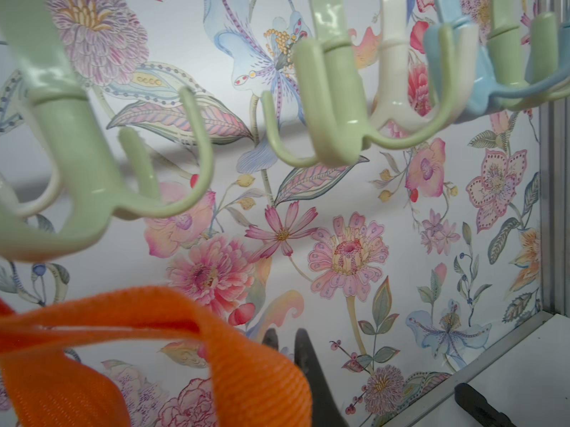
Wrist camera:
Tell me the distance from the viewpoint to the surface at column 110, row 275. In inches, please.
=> 10.7 in
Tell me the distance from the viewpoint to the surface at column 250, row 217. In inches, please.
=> 12.5 in
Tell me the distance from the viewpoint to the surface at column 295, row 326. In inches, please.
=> 14.3 in
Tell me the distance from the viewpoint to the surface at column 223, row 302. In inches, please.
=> 12.6 in
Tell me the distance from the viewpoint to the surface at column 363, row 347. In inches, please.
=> 16.3 in
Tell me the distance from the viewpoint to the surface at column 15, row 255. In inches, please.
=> 2.8 in
